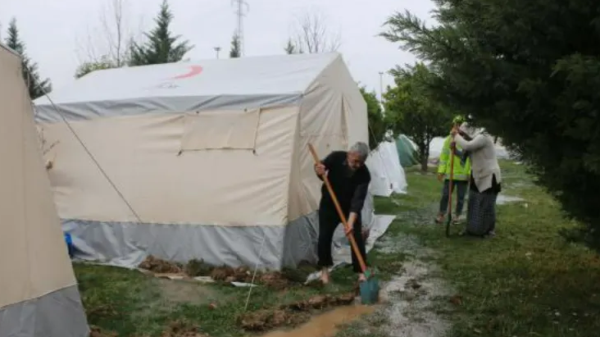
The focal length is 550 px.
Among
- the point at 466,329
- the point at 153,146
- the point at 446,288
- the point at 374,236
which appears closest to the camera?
the point at 466,329

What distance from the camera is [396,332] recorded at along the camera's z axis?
4.34 meters

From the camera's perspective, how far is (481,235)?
26.5ft

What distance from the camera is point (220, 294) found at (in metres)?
5.30

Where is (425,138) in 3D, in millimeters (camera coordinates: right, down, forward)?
(4731, -1110, 20803)

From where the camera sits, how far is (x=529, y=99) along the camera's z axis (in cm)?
364

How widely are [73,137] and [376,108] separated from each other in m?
7.79

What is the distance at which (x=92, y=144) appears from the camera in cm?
693

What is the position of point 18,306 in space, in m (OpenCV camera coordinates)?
(-1.78, 0.87, 3.51)

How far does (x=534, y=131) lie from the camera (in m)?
3.70

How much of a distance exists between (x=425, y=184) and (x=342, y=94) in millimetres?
9152

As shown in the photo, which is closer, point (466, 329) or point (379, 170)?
point (466, 329)

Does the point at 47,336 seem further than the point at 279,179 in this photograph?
No

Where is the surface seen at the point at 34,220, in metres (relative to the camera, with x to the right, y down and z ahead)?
(-1.77, 0.35, 3.72)

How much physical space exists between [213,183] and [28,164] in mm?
2686

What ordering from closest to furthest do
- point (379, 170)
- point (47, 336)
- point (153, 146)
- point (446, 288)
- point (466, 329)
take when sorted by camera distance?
point (47, 336), point (466, 329), point (446, 288), point (153, 146), point (379, 170)

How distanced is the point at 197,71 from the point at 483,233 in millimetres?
4663

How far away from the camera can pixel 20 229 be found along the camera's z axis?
3.60 metres

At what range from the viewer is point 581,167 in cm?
342

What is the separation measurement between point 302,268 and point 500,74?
3.34 metres

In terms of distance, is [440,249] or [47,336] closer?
[47,336]

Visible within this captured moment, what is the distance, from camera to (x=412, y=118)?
65.9ft

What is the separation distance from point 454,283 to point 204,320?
2.65 metres
